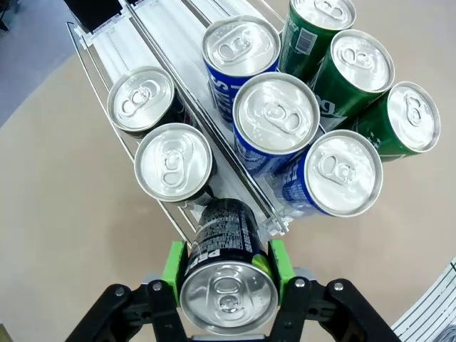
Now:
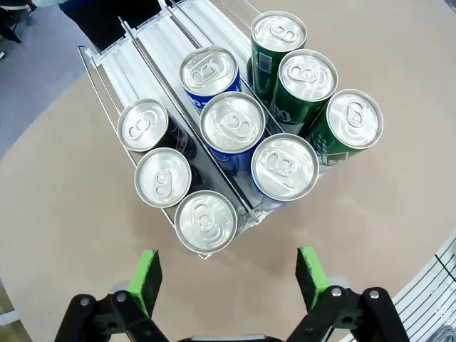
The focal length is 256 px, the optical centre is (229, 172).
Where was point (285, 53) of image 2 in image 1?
[335, 32]
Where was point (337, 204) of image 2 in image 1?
hidden
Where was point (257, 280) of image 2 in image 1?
hidden
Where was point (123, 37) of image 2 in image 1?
[119, 14]
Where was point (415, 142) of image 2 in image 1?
[439, 141]
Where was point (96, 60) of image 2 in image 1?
[87, 39]
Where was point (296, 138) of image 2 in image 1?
[357, 137]
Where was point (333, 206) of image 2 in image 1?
hidden
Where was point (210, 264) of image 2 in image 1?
hidden
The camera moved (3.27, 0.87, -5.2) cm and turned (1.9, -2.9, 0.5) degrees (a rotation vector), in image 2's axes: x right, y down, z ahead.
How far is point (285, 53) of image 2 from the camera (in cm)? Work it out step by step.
Match in image 1: (335, 32)
Lens distortion: too large to triangulate
Depth ≈ 20.5 cm
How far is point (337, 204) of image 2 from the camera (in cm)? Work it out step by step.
Match in image 1: hidden, so can't triangulate
Depth ≈ 31.9 cm
